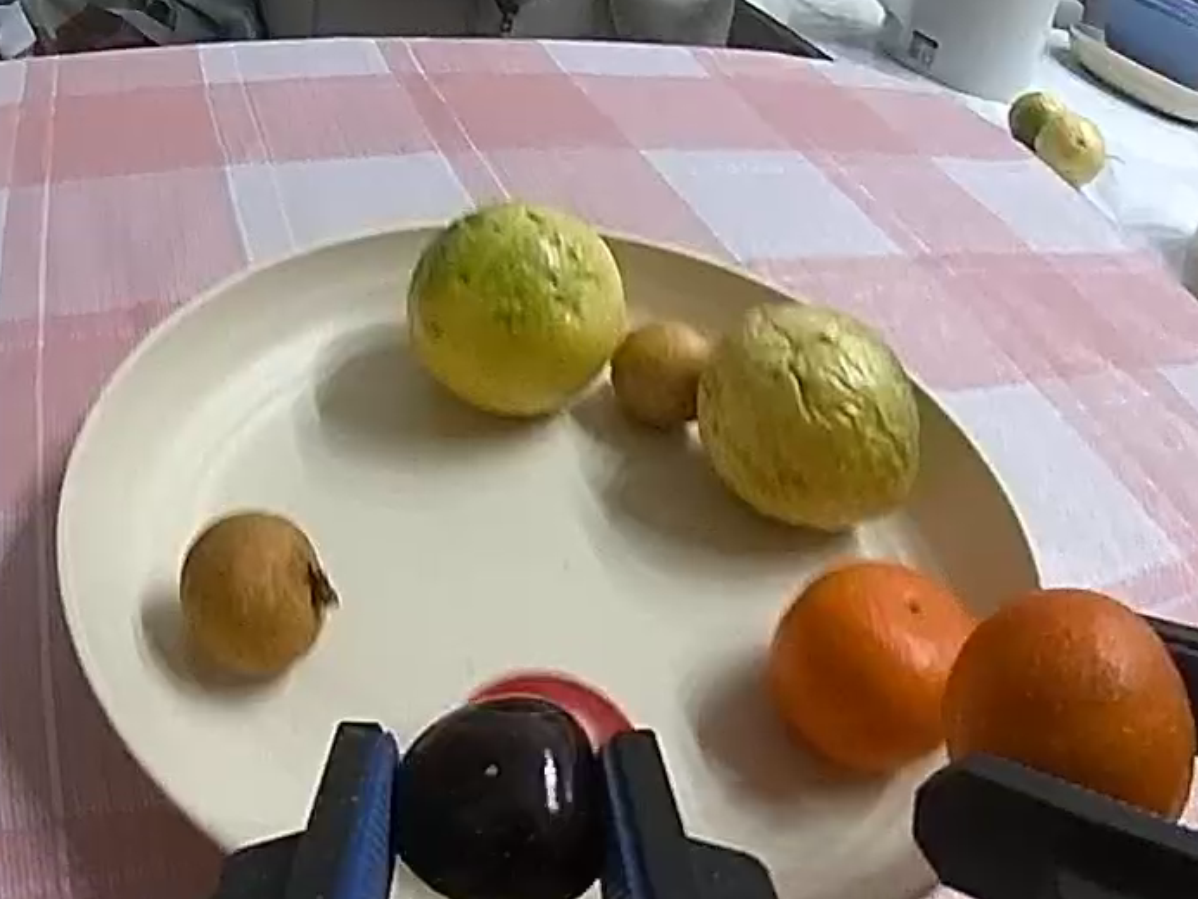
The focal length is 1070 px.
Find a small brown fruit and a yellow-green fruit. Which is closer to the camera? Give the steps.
Small brown fruit: at (249, 580), depth ≈ 17.6 cm
Yellow-green fruit: at (519, 306), depth ≈ 22.1 cm
Depths: 17.6 < 22.1
Closer to the camera: small brown fruit
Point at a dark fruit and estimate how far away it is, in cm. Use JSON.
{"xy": [500, 784], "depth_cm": 11.4}
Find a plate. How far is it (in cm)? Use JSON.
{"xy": [576, 541], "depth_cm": 22.6}
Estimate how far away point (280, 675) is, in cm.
19.0
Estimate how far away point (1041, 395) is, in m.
0.30
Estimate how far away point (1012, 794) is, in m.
0.11
